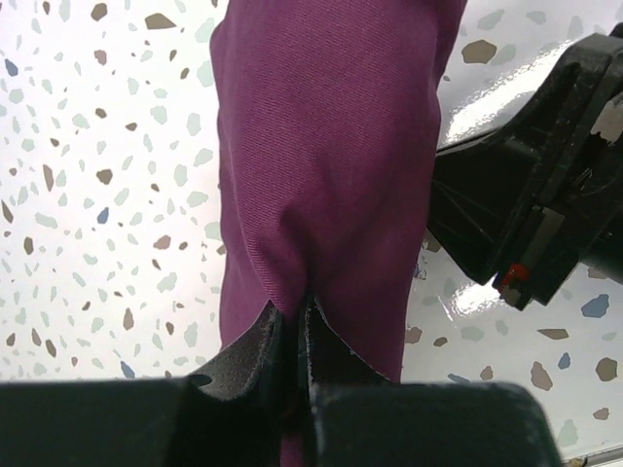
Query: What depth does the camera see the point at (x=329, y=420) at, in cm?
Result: 3.2 centimetres
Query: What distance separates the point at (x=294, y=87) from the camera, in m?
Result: 0.121 metres
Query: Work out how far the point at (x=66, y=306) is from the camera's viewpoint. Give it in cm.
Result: 39.0 centimetres
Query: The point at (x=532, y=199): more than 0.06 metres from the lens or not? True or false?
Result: true
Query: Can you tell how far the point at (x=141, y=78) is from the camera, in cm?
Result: 33.3 centimetres
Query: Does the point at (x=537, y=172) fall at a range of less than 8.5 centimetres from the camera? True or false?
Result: false
